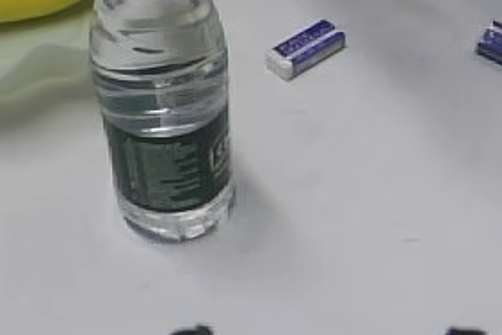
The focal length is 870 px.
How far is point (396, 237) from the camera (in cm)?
44.3
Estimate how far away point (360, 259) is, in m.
0.433
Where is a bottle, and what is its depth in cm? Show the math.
Location: (157, 50)
Opposite edges: (93, 68), (226, 62)
Span in the image = sqrt((226 - 93)^2 + (68 - 62)^2) = 133 px
True span: about 5.5 cm
Depth = focal length * true span / span in the image = 870 * 5.5 / 133 = 36.0 cm
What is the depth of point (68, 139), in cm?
47.9
